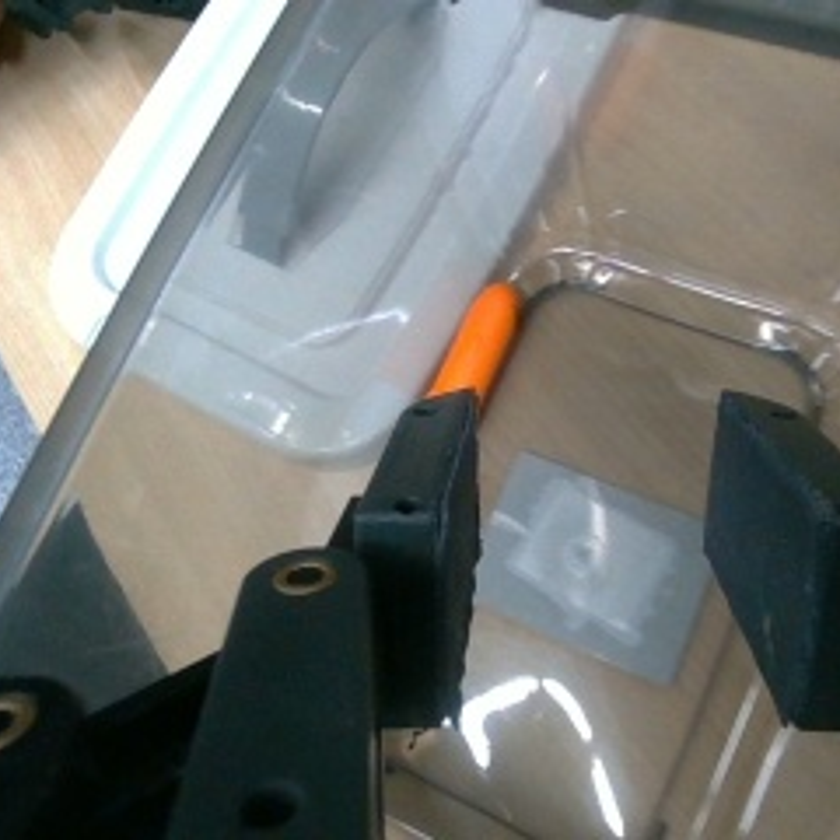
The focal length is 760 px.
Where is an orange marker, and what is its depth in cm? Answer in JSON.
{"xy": [477, 348], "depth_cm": 24.9}
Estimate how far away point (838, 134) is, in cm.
26.3
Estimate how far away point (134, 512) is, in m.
0.278
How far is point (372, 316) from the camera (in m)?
0.270
